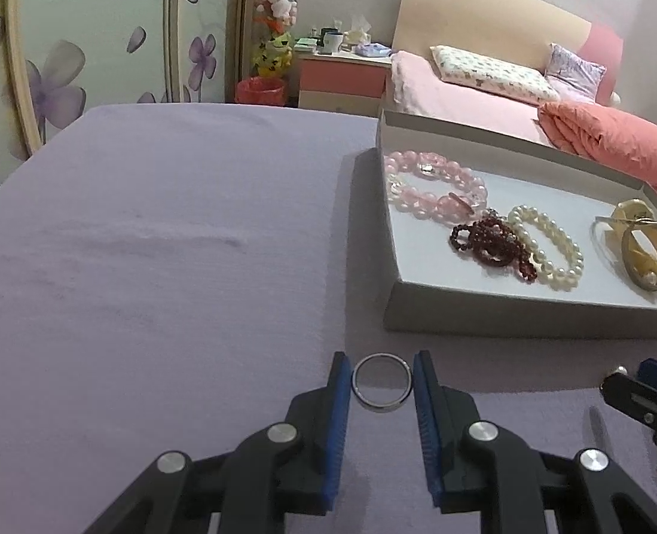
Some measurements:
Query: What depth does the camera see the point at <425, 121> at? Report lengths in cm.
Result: 30.5 cm.
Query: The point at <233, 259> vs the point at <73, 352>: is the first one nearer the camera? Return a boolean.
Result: False
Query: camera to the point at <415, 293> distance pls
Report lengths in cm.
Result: Roughly 15.9 cm.
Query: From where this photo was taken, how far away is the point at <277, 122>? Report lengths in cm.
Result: Approximately 34.6 cm.
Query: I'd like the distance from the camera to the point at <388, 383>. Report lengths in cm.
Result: About 13.3 cm from the camera.
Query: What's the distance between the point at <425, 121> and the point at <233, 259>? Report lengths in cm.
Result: Estimated: 21.2 cm.
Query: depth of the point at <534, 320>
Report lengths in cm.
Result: That's 16.6 cm.
